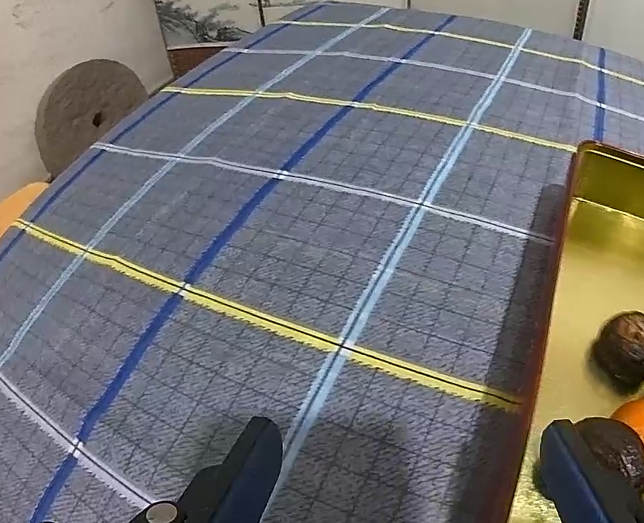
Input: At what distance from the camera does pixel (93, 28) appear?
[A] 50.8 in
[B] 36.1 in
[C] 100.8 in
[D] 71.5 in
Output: A
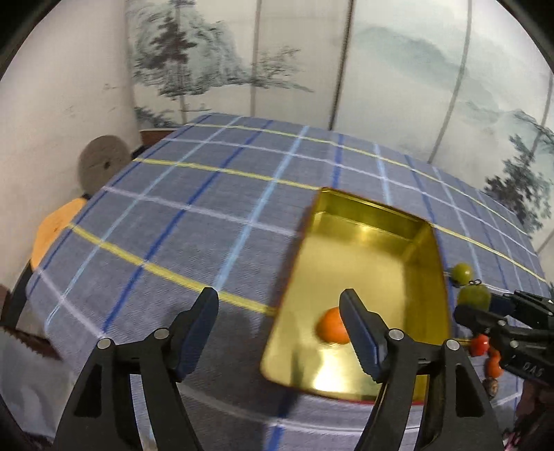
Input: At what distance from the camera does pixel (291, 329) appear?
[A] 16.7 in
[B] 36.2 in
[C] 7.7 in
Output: C
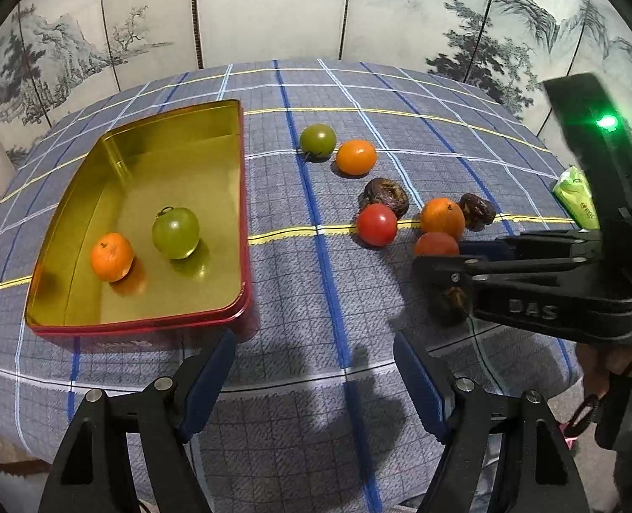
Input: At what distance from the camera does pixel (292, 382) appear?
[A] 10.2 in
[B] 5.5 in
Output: B
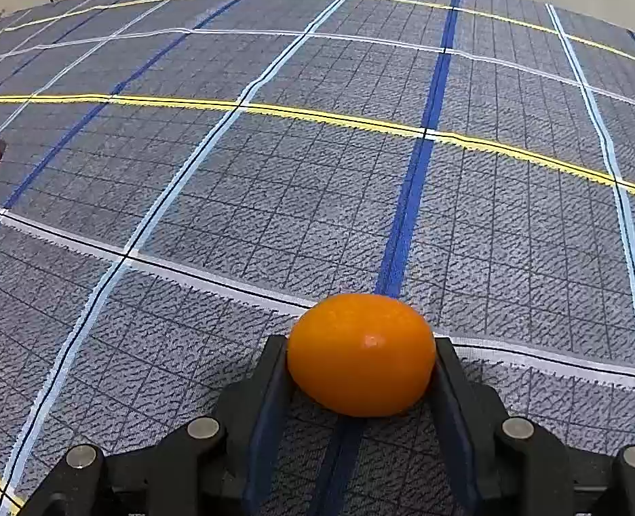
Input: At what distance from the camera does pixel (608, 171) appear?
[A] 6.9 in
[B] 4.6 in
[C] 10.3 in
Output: A
